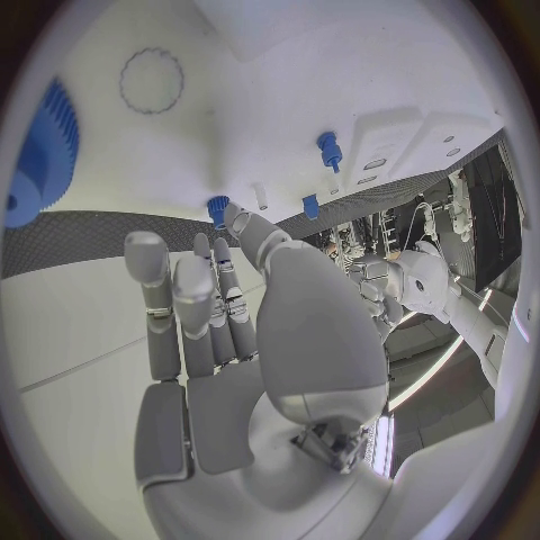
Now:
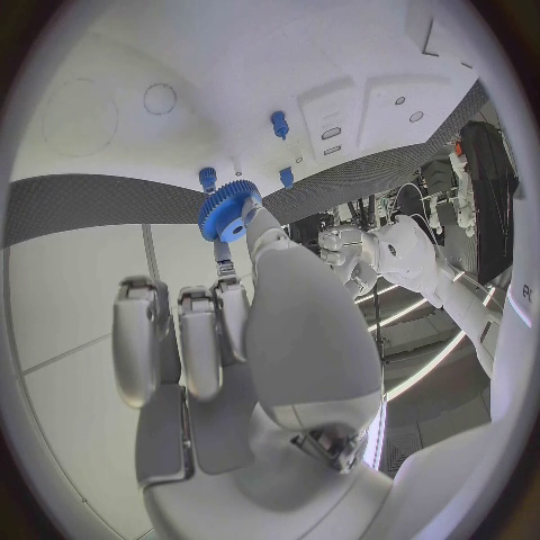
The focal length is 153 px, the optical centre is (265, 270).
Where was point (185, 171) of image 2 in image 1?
[191, 204]
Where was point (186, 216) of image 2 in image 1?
[187, 245]
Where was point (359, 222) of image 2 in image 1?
[363, 238]
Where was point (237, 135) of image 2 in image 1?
[270, 158]
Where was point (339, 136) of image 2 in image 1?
[380, 167]
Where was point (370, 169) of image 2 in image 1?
[389, 193]
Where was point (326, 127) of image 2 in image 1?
[374, 158]
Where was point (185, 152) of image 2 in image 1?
[190, 177]
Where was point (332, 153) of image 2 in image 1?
[365, 182]
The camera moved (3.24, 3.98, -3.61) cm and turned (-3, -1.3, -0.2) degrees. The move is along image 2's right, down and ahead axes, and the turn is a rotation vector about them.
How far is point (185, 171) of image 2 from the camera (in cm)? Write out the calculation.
In image 1: (191, 204)
Lens distortion: too large to triangulate
Depth: about 14.9 cm
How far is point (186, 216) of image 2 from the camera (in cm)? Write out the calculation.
In image 1: (187, 245)
Lens distortion: too large to triangulate
Depth: about 27.4 cm
